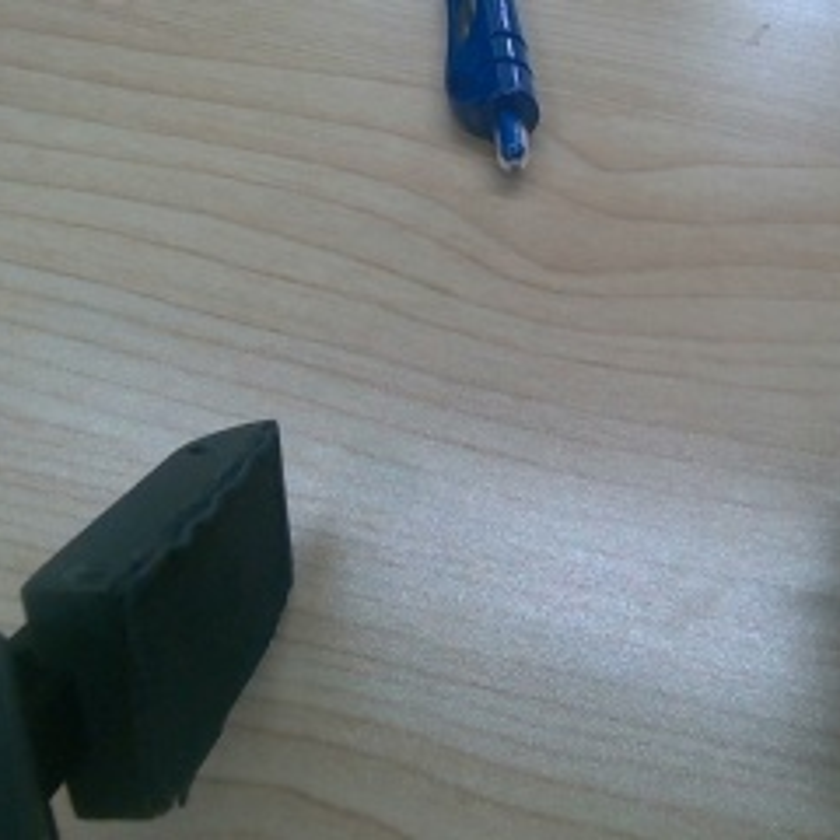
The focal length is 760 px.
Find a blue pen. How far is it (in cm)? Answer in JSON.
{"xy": [488, 75], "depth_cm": 13.7}
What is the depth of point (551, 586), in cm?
10.3
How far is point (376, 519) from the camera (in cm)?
10.7
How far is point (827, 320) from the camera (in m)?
0.123
